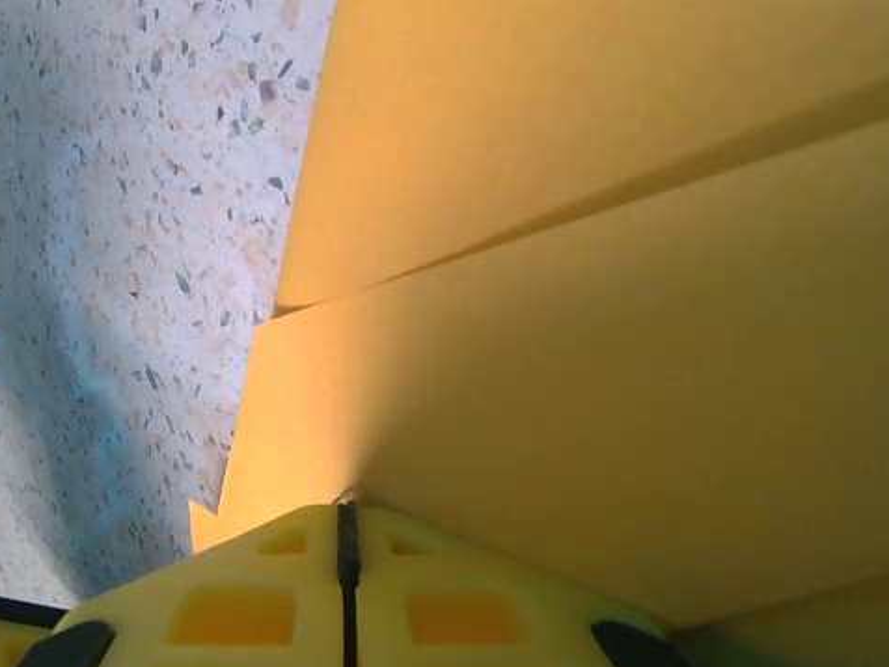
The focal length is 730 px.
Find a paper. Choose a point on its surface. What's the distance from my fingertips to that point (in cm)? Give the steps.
Where the fingertips would meet: pixel (350, 544), depth ≈ 9.3 cm
Paper: pixel (662, 397), depth ≈ 6.0 cm
Forward = object depth - fingertip depth = 6.0 - 9.3 = -3.3 cm
Right of the fingertips ≈ 2.5 cm
Down from the fingertips ≈ -2.4 cm
Distance = √(forward² + right² + down²) = √((-3.3)² + 2.5² + (-2.4)²) = 4.8 cm
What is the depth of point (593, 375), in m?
0.064
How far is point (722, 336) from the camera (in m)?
0.056
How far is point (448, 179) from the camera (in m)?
0.073
